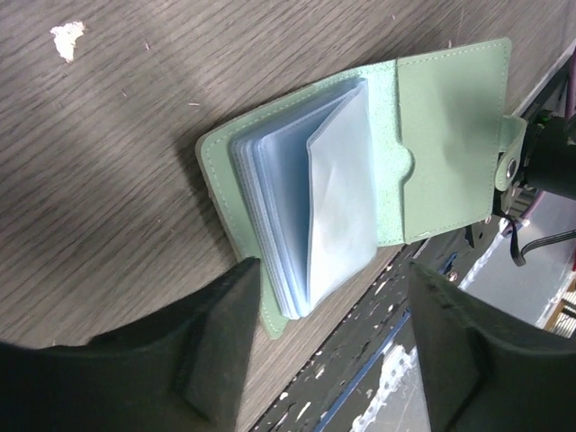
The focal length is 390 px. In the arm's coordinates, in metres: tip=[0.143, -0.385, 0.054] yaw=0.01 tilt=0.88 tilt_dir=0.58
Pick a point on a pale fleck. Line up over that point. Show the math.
Pale fleck: pixel (67, 31)
Where the gripper would land: (294, 244)
Gap right in the picture ≈ -0.059 m
Gap up in the picture ≈ 0.082 m
Picture right, in the arm's axes = (cos(yaw), sin(yaw)) = (cos(0.01), sin(0.01)) = (1.000, 0.010)
Picture up, in the arm's axes = (-sin(yaw), cos(yaw)) = (-0.010, 1.000)
Move = gap right × picture right + gap up × picture up = -0.059 × (1.000, 0.010) + 0.082 × (-0.010, 1.000) = (-0.060, 0.081) m
New position = tip + move = (0.143, -0.385) + (-0.060, 0.081) = (0.083, -0.304) m
Distance to move = √((-0.060)² + 0.081²) = 0.101 m
Already lined up (within 0.02 m)? 0.101 ≥ 0.02, so no
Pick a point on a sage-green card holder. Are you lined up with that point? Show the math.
Sage-green card holder: pixel (446, 139)
Where the gripper would land: (294, 244)
Gap right in the picture ≈ 0.088 m
Gap up in the picture ≈ 0.031 m
Picture right, in the arm's axes = (cos(yaw), sin(yaw)) = (cos(0.01), sin(0.01)) = (1.000, 0.010)
Picture up, in the arm's axes = (-sin(yaw), cos(yaw)) = (-0.010, 1.000)
Move = gap right × picture right + gap up × picture up = 0.088 × (1.000, 0.010) + 0.031 × (-0.010, 1.000) = (0.088, 0.032) m
New position = tip + move = (0.143, -0.385) + (0.088, 0.032) = (0.231, -0.353) m
Distance to move = √(0.088² + 0.032²) = 0.094 m
Lined up (within 0.02 m)? 0.094 ≥ 0.02, so no
